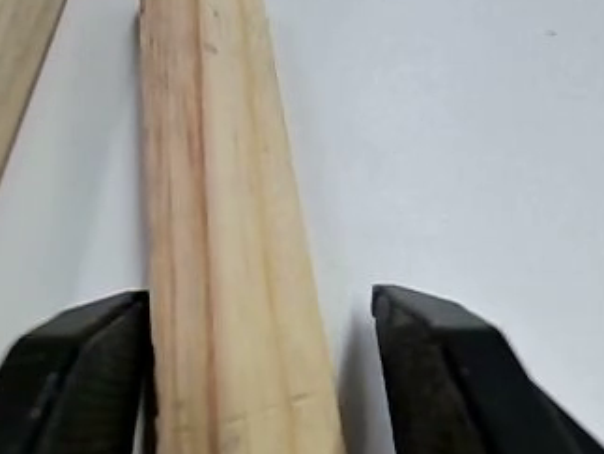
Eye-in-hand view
In this picture, how far from the camera is point (x=294, y=43) (millimeters)? No need to be exact.
129 millimetres

How far off is point (x=240, y=301) from whoever took this picture (millimeters)? No need to be exact.
87 millimetres

Which is closer to the camera if you compare point (x=19, y=62) and point (x=330, y=28)?
point (x=19, y=62)

What is the depth value of point (x=118, y=178) (millimeters)? No need to be exact.
113 millimetres

Is point (x=25, y=34) less than 270 millimetres from the camera?
yes

Give the depth of point (x=83, y=234) relative to the camera. Answer in millimeters. No need to be exact.
107 millimetres

